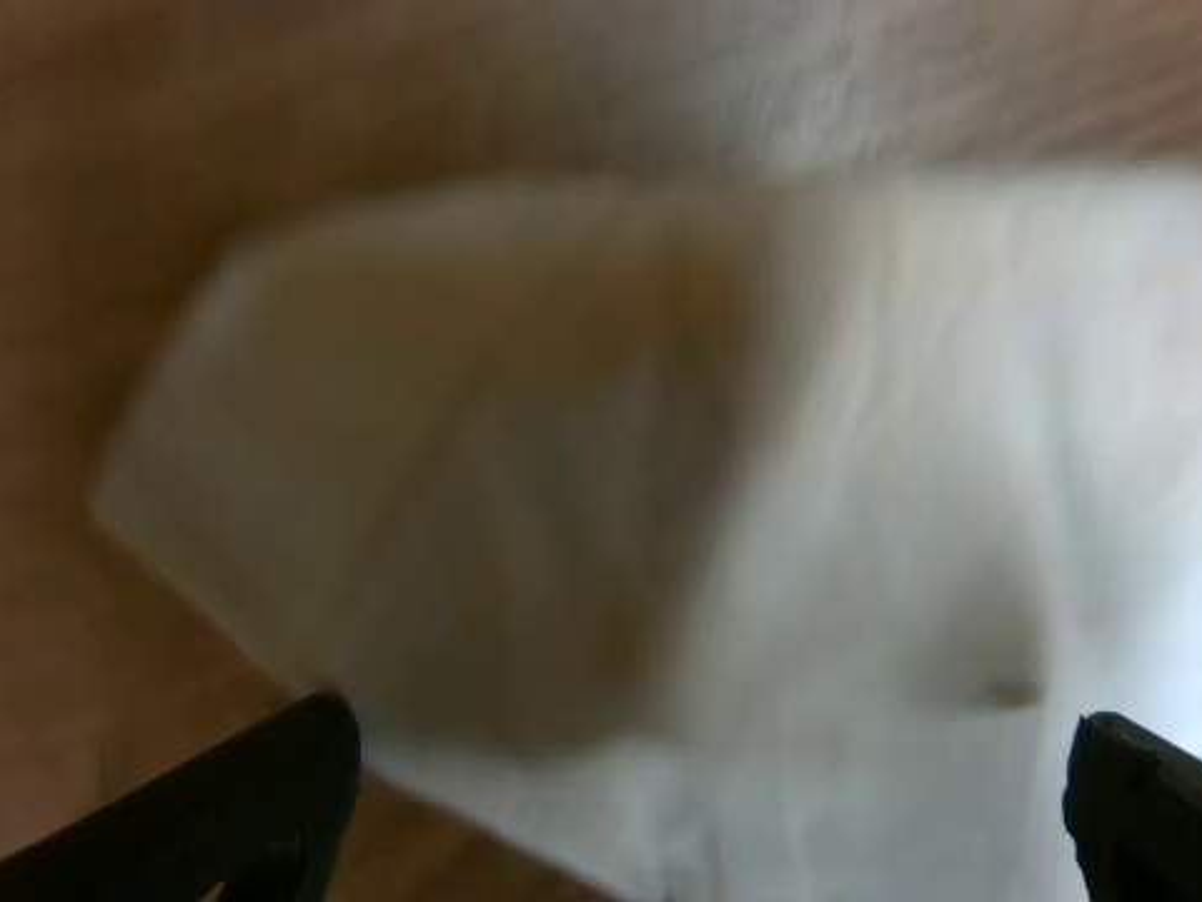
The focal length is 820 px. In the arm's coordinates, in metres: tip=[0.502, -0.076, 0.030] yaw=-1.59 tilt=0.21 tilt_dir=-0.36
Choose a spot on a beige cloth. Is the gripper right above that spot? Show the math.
Beige cloth: at (712, 479)
Where the gripper would land: (698, 622)
Gap right in the image ≈ 0.002 m
Gap up in the image ≈ 0.022 m
Image right, in the arm's axes = (cos(yaw), sin(yaw)) = (cos(-1.59), sin(-1.59)) = (-0.019, -1.000)
Image up, in the arm's axes = (-sin(yaw), cos(yaw)) = (1.000, -0.019)
Move = gap right * image right + gap up * image up = 0.002 * (-0.019, -1.000) + 0.022 * (1.000, -0.019) = (0.022, -0.002) m
New position = tip + move = (0.502, -0.076) + (0.022, -0.002) = (0.524, -0.078) m
Distance to move = sqrt(0.022^2 + (-0.002)^2) = 0.022 m
Lined up (within 0.02 m)? 0.022 >= 0.02, so no
